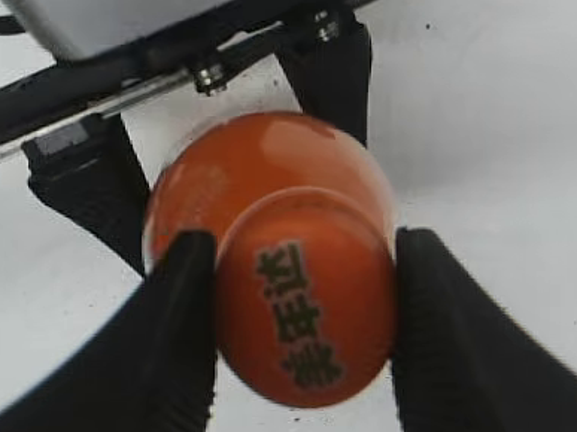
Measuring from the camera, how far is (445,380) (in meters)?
0.086

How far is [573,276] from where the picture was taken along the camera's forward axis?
0.367 metres

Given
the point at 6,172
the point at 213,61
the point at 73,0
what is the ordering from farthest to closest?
the point at 6,172, the point at 213,61, the point at 73,0

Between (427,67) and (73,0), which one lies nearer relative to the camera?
(73,0)

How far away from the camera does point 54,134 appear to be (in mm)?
199

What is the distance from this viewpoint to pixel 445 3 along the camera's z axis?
0.342 metres

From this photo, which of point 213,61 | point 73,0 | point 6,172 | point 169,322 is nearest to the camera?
point 169,322

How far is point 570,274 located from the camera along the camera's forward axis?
367 millimetres

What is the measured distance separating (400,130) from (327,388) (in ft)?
0.839

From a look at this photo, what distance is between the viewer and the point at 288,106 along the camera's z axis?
34.3cm

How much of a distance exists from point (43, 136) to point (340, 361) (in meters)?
0.127

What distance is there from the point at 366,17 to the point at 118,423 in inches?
11.58

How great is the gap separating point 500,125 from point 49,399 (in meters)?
0.310

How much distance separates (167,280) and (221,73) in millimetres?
97

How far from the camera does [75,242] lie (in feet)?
1.114

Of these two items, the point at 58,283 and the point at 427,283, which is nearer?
the point at 427,283

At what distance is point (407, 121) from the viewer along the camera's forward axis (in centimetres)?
34.8

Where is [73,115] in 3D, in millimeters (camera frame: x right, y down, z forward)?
(-58, -27, 199)

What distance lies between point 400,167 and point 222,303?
252 mm

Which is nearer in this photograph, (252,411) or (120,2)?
(120,2)

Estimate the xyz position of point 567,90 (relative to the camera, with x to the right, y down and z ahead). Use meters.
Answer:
(0.138, -0.062, 0.354)

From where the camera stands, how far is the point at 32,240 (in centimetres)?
33.7

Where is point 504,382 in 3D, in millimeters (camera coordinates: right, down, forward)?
(23, 17, 78)
